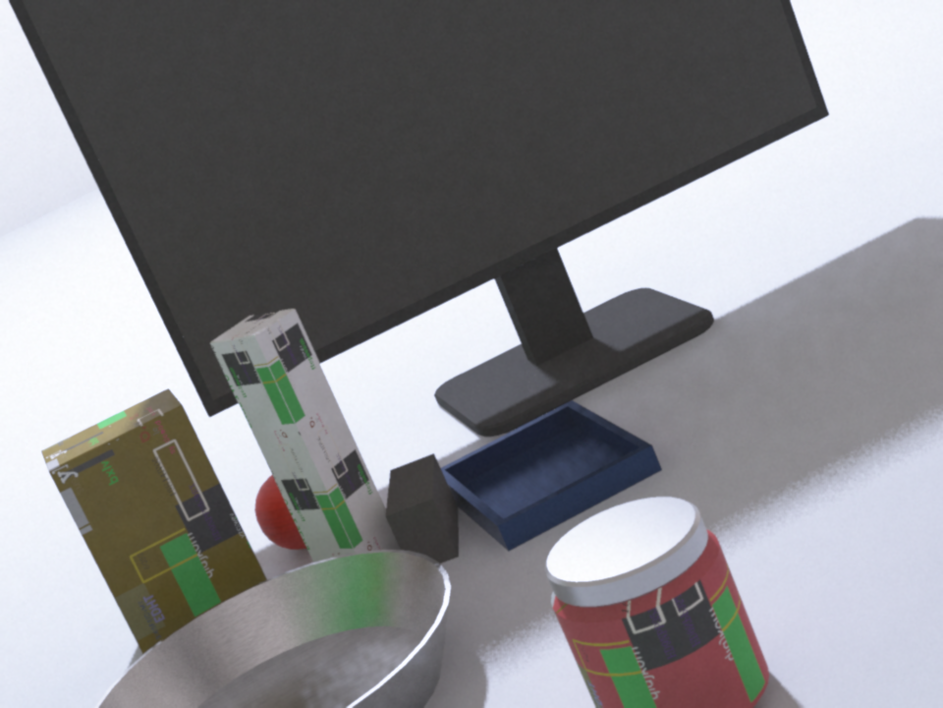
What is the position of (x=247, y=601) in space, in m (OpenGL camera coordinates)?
(-0.149, -0.164, -1.138)

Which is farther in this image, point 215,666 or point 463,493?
point 463,493

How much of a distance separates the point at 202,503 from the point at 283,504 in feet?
0.29

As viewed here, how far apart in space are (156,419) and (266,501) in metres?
0.14

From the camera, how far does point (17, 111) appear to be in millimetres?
3750

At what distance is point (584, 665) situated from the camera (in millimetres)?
848

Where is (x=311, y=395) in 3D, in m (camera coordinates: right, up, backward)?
(-0.108, -0.028, -1.153)

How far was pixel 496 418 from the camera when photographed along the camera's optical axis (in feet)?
4.49

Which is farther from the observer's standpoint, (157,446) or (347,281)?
(347,281)

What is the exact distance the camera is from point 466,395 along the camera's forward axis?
1.45m

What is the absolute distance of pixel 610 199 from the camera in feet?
4.69

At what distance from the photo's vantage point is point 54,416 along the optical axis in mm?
2009

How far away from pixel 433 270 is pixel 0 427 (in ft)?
2.87

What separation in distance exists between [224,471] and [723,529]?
0.63 m

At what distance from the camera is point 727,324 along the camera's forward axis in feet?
4.55

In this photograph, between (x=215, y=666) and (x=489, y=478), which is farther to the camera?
(x=489, y=478)

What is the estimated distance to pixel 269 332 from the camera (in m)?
1.13
